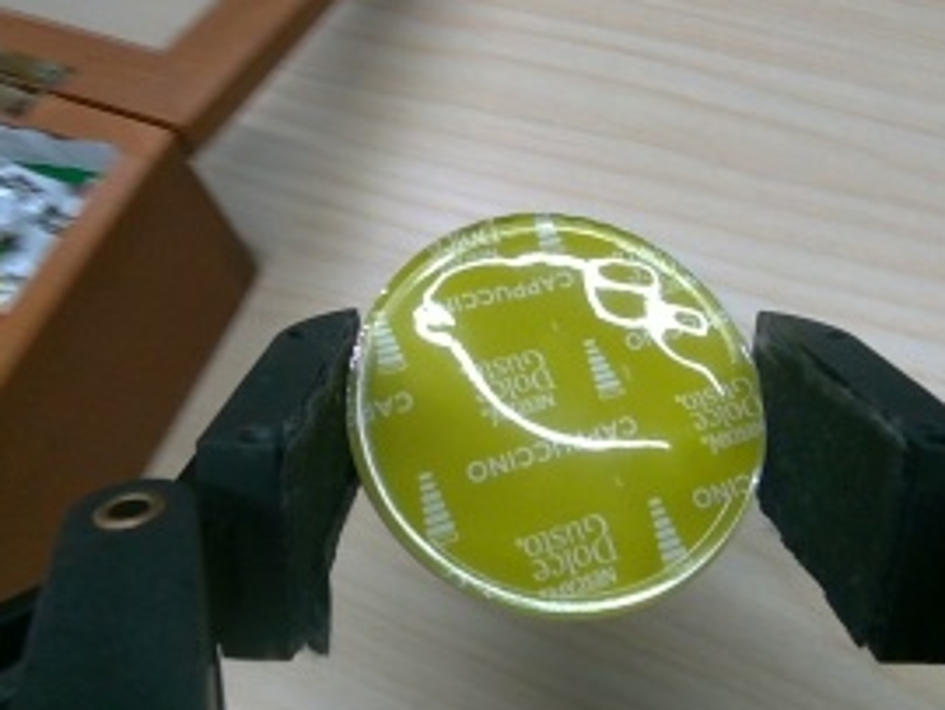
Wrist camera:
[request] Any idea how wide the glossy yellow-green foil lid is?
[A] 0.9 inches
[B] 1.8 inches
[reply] B
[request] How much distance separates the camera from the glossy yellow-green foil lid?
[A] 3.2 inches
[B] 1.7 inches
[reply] A
